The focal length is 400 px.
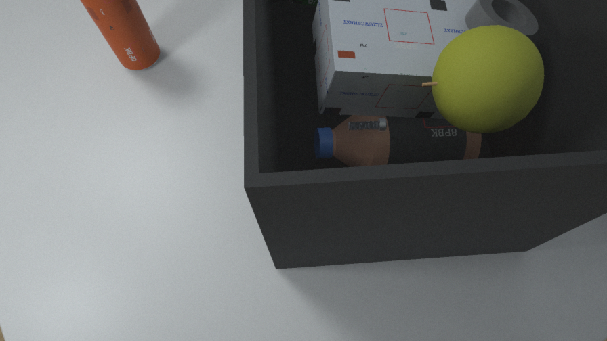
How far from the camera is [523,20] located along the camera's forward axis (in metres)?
0.329

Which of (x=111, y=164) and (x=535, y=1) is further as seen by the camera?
(x=111, y=164)

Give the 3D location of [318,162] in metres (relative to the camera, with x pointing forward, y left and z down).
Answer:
(0.458, -0.017, -0.009)

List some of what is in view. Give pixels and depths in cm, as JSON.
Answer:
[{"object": "bolt", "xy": [369, 125], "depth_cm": 35.7}, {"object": "bottle", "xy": [396, 142], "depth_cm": 36.8}]

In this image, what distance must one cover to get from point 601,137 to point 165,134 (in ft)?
1.399

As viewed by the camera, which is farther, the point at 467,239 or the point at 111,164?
the point at 111,164

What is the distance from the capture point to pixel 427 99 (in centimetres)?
34.5

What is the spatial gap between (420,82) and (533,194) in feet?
0.399

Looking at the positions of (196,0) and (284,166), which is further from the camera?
(196,0)

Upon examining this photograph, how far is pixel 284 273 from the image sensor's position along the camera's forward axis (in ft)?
1.341

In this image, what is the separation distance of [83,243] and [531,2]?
1.646 ft

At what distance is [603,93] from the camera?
0.287 metres

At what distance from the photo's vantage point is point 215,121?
1.595ft

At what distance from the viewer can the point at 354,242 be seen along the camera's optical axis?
0.332m

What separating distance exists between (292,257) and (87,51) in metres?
0.404

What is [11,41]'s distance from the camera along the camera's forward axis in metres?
0.544

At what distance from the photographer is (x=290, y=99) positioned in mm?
494

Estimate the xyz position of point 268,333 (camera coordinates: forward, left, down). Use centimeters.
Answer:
(38.5, 3.4, 15.7)
